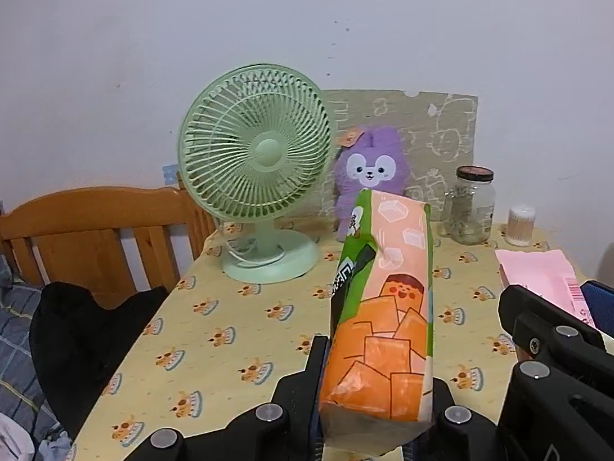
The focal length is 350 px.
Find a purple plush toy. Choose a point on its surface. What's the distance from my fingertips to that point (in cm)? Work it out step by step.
Where the fingertips would meet: at (358, 347), depth ≈ 13.1 cm
Purple plush toy: at (375, 162), depth ≈ 61.9 cm
Forward = object depth - fingertip depth = 61.9 - 13.1 = 48.8 cm
Right of the fingertips ≈ 3.1 cm
Down from the fingertips ≈ -20.9 cm
Total distance = √(forward² + right² + down²) = √(48.8² + 3.1² + (-20.9)²) = 53.2 cm
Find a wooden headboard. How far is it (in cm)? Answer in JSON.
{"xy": [72, 227], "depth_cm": 70.0}
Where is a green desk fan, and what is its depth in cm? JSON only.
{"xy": [253, 141], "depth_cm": 38.9}
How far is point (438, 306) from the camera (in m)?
0.47
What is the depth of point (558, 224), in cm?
75.3
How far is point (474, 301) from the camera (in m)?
0.48
